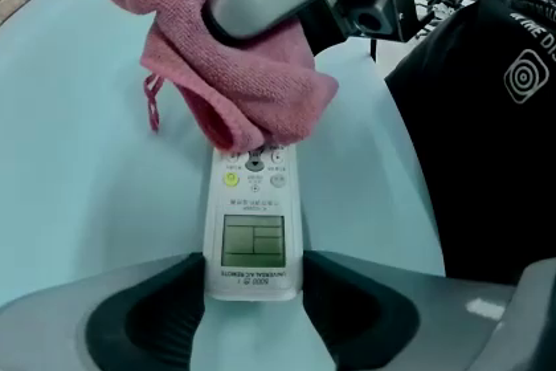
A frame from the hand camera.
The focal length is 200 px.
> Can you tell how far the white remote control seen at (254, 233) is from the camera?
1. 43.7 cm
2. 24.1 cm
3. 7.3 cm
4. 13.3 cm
3
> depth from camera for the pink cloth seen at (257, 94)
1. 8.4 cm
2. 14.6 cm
1
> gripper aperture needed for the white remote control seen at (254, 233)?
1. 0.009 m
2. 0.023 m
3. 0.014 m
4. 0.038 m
4
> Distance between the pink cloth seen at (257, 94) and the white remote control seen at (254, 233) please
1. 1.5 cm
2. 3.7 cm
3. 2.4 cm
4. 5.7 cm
4
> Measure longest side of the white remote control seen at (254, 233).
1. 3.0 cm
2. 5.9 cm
2
